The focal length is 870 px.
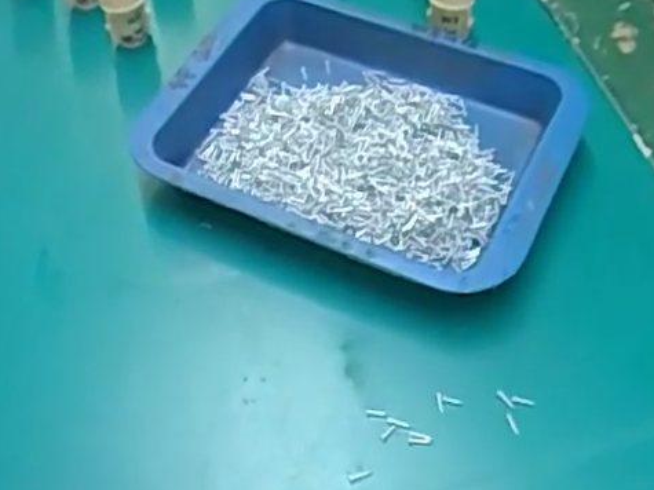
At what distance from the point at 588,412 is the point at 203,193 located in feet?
0.51

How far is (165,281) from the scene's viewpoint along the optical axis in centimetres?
33.6

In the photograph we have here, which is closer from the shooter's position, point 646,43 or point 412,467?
point 412,467

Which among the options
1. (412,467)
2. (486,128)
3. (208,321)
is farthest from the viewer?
(486,128)

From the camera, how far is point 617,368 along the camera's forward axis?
0.30 m

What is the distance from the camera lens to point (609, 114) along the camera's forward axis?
14.30 inches

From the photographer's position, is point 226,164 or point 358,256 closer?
point 358,256

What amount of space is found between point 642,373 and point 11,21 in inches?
13.37

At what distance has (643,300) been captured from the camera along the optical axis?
314 mm

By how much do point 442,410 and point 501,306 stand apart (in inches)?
1.75

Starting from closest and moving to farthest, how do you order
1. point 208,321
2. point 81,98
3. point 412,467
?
point 412,467 → point 208,321 → point 81,98

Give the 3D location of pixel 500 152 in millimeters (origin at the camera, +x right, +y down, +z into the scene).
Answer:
(71, -38, 356)

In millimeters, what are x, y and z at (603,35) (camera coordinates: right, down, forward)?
(125, -95, 395)

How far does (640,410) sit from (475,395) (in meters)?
0.06

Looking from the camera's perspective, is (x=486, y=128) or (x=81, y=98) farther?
(x=81, y=98)

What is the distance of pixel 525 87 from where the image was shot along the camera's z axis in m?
0.36

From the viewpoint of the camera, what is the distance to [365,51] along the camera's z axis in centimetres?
38.7

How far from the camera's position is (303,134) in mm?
354

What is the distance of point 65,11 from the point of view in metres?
0.42

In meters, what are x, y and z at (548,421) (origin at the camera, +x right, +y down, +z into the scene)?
(0.074, 0.059, 0.292)

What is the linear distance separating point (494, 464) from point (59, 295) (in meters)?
0.17

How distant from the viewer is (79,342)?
0.33 metres

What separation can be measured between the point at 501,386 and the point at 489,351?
0.52 inches
